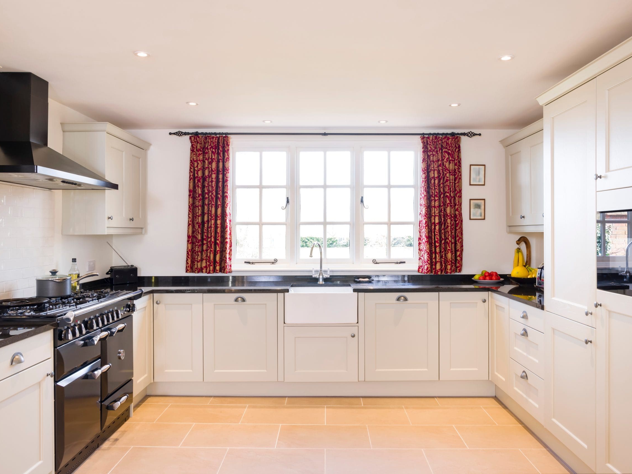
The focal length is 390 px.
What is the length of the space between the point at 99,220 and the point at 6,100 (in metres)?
1.00

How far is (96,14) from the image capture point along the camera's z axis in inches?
74.7

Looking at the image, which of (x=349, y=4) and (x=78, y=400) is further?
(x=78, y=400)

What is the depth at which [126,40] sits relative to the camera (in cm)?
214

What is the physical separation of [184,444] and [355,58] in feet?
8.83

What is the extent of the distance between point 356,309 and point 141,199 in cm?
230

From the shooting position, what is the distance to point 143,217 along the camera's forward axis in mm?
3853

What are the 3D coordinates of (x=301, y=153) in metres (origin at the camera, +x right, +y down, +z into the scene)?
(-0.14, -0.84, 4.01)

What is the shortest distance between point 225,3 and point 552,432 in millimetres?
3013

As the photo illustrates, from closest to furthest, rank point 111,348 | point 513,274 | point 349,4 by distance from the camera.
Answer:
point 349,4, point 111,348, point 513,274

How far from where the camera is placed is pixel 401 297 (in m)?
3.31

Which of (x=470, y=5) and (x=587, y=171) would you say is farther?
(x=587, y=171)

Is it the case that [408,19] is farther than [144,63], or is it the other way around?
[144,63]

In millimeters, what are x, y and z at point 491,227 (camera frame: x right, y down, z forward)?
(1752, -94, 3913)

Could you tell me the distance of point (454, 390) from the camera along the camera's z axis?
133 inches

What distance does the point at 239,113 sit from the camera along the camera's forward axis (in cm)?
342

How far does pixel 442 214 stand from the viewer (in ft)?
12.5

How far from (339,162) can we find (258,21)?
2.15 meters

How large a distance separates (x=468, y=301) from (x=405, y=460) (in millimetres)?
1433

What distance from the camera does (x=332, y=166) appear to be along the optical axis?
13.1ft

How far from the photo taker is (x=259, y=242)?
3995 millimetres

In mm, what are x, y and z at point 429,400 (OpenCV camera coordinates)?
(961, 1383, 3327)

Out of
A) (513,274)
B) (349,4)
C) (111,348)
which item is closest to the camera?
(349,4)
